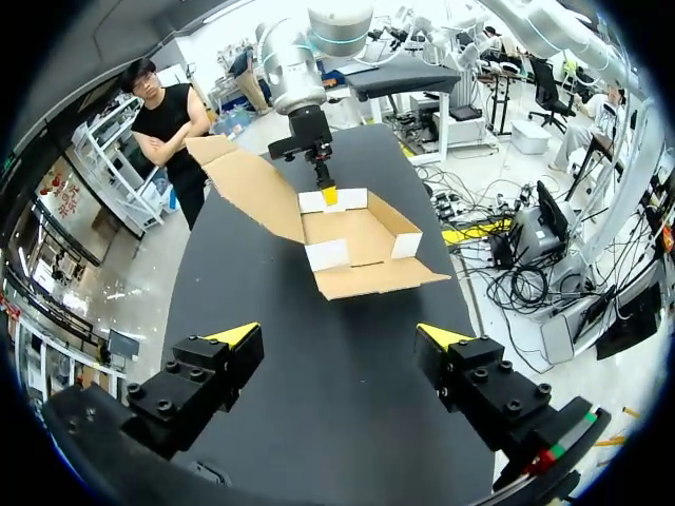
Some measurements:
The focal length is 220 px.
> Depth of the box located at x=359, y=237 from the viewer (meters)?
about 0.344 m
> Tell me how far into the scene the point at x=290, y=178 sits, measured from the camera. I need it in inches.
about 23.8 in
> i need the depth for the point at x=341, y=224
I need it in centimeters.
about 38.3 cm
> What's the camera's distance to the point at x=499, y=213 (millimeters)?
about 1181 mm
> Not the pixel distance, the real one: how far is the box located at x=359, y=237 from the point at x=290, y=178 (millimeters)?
about 360 mm
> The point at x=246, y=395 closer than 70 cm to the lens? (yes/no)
yes
